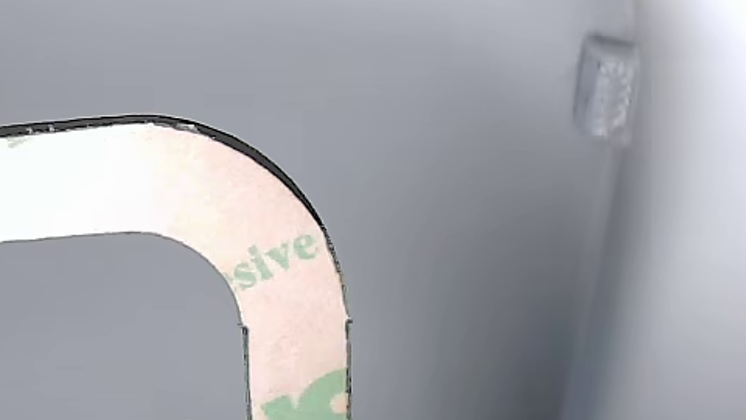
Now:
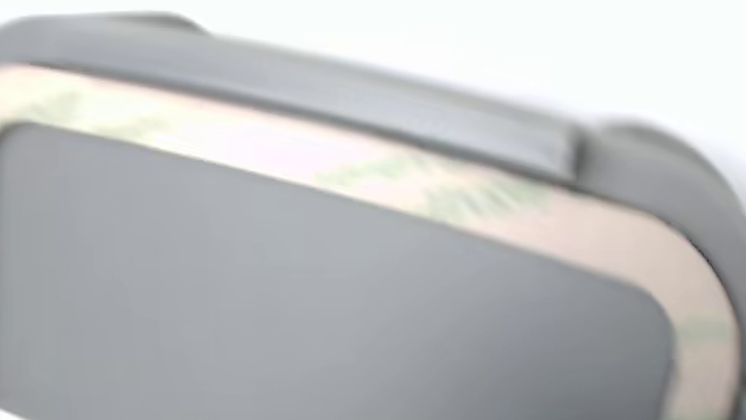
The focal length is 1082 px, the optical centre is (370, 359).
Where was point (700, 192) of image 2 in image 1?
out of view
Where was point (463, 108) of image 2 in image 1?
out of view
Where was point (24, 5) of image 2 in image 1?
out of view
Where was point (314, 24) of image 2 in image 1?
out of view
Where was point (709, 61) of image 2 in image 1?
out of view
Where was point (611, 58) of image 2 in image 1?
out of view
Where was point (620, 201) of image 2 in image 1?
out of view
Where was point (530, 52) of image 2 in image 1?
out of view
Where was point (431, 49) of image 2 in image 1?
out of view
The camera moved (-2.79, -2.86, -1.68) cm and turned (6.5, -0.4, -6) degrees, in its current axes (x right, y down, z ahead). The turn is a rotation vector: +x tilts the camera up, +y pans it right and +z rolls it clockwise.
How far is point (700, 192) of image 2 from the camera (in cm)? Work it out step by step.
Match in image 1: out of view, so can't triangulate
Depth by eye ~ 16.8 cm
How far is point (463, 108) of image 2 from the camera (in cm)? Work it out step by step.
Match in image 1: out of view, so can't triangulate
Depth by eye ~ 15.5 cm
